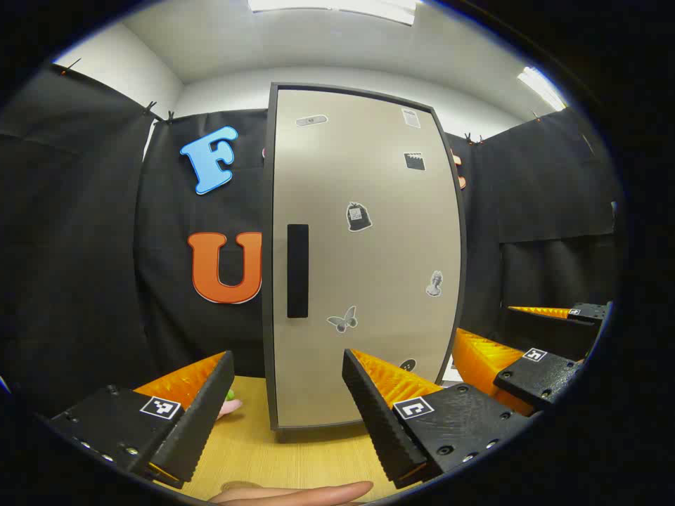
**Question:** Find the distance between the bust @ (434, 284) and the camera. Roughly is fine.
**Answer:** ~40 cm

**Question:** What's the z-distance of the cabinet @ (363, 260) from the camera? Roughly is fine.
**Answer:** ~37 cm

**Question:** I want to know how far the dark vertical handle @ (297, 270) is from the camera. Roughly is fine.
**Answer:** ~34 cm

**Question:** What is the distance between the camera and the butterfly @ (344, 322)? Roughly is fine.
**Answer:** ~36 cm

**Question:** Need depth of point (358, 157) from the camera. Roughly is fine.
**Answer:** ~37 cm

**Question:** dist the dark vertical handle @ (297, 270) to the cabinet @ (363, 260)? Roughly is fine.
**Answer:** ~11 cm

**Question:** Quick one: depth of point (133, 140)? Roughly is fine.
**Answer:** ~52 cm

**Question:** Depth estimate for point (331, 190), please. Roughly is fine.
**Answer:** ~36 cm

